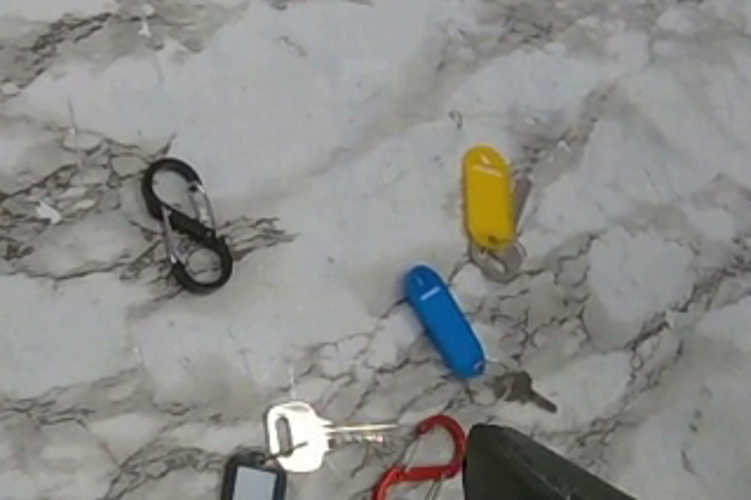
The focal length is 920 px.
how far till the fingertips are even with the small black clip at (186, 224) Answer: roughly 157 millimeters
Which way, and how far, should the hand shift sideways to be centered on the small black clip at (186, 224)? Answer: left: 11 millimeters
